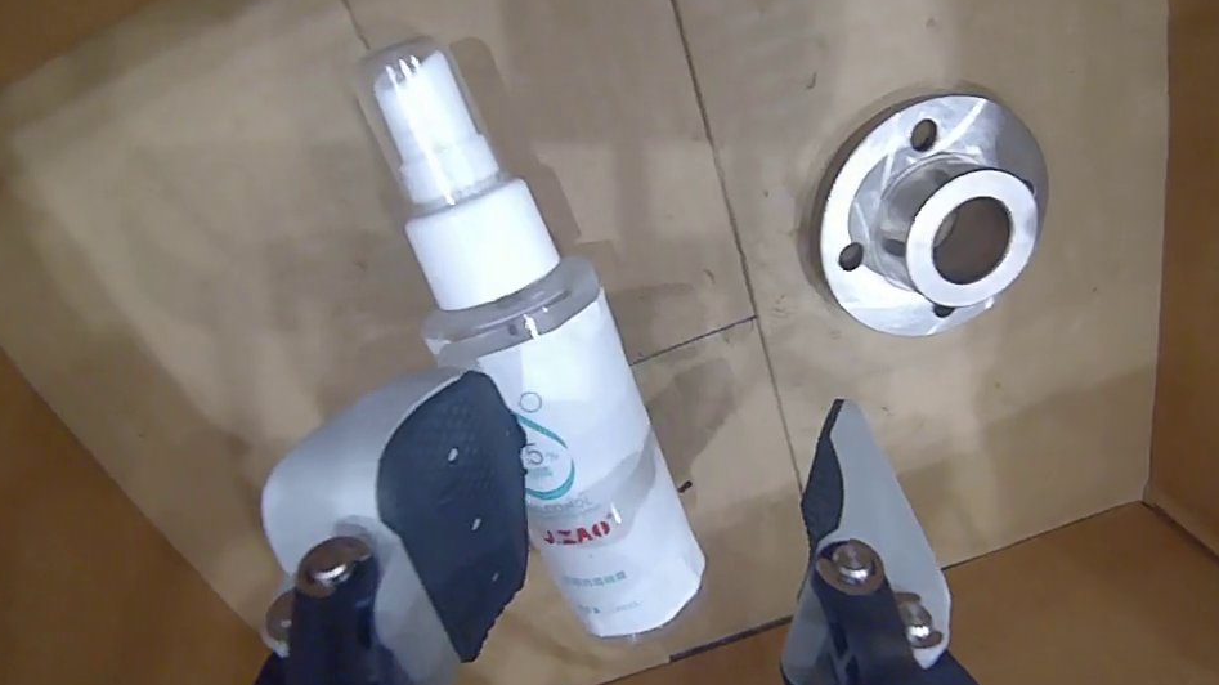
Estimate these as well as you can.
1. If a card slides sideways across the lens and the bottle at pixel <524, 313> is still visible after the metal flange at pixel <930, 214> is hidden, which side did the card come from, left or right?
right
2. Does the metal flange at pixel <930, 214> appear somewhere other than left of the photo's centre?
yes
